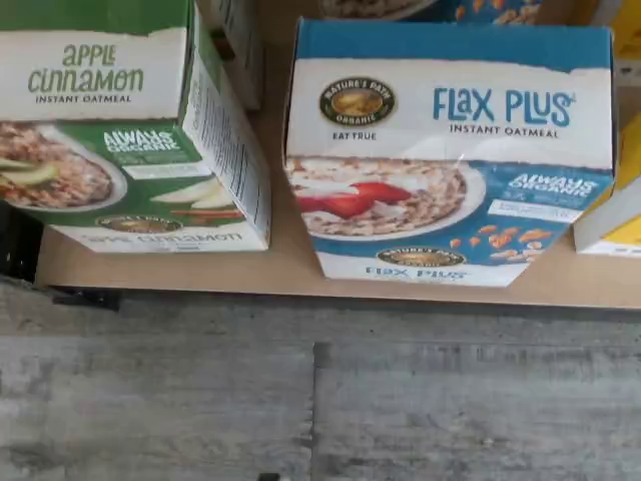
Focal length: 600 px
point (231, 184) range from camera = 31.9 centimeters
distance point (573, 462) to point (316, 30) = 38.0 centimeters
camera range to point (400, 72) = 23.6 centimeters
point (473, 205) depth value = 26.8 centimeters
